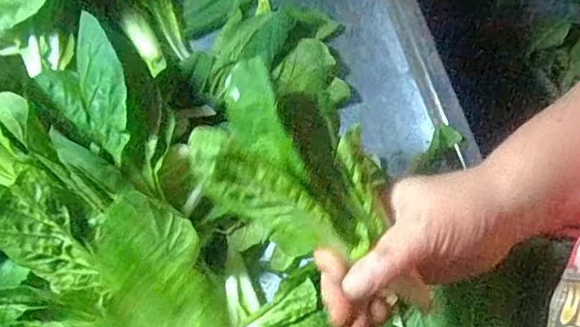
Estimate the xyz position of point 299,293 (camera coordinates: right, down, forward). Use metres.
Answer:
(0.008, 0.105, 0.433)

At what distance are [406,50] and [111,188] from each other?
1.042ft

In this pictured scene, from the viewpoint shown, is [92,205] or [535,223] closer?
[535,223]

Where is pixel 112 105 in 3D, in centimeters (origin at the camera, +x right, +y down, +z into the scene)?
(-13.0, -4.2, 39.5)

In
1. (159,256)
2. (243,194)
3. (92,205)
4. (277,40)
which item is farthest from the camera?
(277,40)

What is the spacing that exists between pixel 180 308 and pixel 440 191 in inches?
6.32

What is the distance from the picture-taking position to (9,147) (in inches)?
15.32

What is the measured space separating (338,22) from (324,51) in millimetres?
41

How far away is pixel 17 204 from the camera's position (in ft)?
1.158

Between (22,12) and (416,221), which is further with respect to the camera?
(22,12)

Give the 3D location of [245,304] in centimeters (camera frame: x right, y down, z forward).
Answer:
(-3.8, 12.1, 46.3)

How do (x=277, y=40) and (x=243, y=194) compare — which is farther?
(x=277, y=40)

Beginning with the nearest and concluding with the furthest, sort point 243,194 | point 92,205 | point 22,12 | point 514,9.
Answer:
point 243,194, point 92,205, point 22,12, point 514,9

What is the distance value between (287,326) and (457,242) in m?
0.179

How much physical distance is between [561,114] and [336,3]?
0.963ft

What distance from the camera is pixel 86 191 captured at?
380mm

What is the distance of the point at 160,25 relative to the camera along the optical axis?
53.7 centimetres

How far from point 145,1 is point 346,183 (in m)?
0.336

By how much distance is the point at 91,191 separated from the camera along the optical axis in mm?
381

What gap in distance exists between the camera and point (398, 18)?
53.9 cm

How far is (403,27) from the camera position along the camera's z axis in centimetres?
53.5

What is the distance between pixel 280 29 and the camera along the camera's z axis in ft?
1.736

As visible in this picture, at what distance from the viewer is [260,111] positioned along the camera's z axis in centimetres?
29.0
